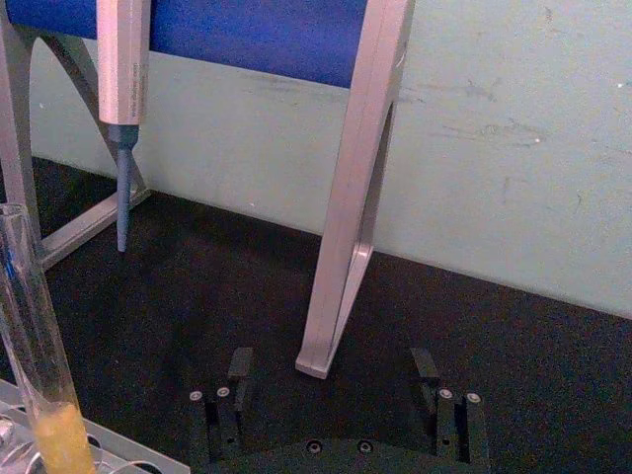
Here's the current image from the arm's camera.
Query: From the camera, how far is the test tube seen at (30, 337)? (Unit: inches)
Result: 5.7
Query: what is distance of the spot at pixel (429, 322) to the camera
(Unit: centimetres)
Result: 35.7
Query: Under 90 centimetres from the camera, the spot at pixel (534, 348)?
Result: Yes
